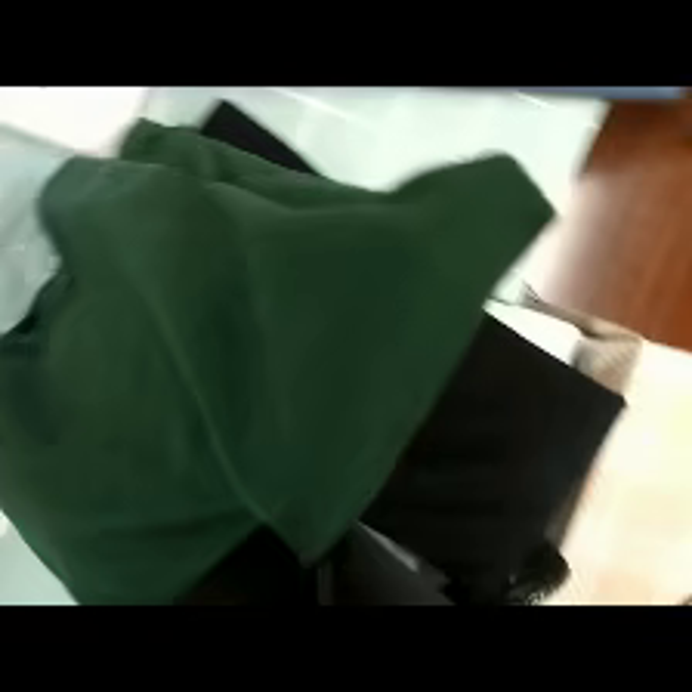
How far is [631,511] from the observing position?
0.523m

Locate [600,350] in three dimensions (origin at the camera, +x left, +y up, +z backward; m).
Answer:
(-0.214, 0.024, -0.504)

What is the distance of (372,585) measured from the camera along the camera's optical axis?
139 mm

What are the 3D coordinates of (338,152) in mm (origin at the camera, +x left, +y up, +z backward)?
(-26, 160, -490)

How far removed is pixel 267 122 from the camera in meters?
0.486

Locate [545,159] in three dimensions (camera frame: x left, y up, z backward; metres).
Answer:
(-0.171, 0.157, -0.494)

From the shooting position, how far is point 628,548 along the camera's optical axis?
525 millimetres

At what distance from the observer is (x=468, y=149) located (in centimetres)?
49.0

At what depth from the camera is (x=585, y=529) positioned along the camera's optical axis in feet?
1.711

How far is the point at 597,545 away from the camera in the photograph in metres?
0.523

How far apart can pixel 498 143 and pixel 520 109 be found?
27 millimetres

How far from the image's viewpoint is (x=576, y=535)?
0.521 metres

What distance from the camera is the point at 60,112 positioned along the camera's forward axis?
47.0 centimetres
